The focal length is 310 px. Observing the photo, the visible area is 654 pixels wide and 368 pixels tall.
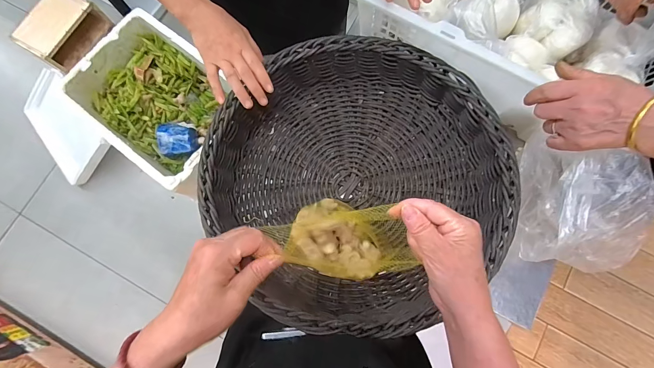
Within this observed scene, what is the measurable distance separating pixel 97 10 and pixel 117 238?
0.967 m

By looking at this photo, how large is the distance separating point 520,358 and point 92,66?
1.992 m

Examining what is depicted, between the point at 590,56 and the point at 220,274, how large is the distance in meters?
0.617

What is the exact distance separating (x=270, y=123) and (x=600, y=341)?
1.513m

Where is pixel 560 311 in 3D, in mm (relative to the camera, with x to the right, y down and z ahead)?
(942, 516, 1238)

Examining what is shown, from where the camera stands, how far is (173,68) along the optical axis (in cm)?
119.2

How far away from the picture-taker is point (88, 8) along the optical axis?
1237mm

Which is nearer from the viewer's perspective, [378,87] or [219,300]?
[219,300]

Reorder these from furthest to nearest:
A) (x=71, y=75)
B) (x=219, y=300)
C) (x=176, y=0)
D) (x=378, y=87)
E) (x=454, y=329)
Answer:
(x=71, y=75) > (x=378, y=87) > (x=176, y=0) > (x=454, y=329) > (x=219, y=300)

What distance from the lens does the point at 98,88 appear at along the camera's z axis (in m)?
1.184

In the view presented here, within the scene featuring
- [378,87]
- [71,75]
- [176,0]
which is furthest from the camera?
[71,75]

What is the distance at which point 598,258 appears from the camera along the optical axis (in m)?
0.397

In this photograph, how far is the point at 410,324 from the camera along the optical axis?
1.309 feet

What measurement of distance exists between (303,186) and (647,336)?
5.063 ft

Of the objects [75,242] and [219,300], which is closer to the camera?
[219,300]

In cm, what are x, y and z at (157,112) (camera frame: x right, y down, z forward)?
(-65.3, -27.4, 118.2)

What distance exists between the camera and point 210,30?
1.465ft

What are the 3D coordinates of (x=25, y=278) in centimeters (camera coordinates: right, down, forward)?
(-131.7, 41.3, 134.2)

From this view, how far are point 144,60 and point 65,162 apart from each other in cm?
53.7

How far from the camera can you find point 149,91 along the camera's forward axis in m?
1.170

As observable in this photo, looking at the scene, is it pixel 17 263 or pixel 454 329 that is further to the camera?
pixel 17 263

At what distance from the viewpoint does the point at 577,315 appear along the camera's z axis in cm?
123.0

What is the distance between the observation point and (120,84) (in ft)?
3.959
